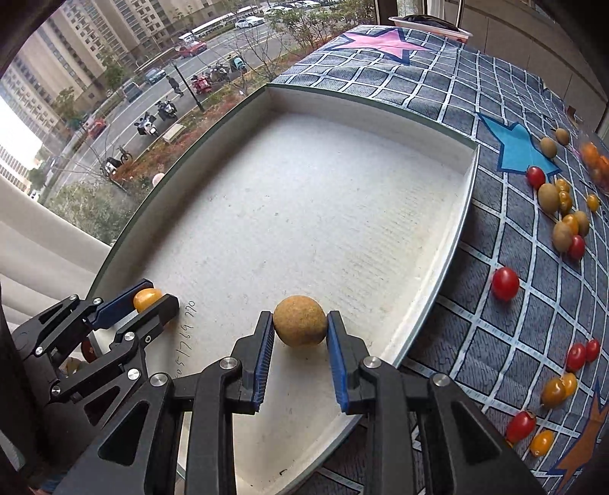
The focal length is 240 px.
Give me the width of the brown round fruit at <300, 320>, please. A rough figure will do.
26 mm
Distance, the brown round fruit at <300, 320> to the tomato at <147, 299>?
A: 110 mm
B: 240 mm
A: 110 mm
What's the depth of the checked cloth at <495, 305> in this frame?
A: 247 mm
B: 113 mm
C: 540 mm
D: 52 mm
B: 113 mm
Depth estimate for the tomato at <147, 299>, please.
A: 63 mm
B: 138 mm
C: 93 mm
B: 138 mm
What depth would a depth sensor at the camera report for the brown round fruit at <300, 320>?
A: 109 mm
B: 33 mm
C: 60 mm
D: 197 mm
A: 109 mm
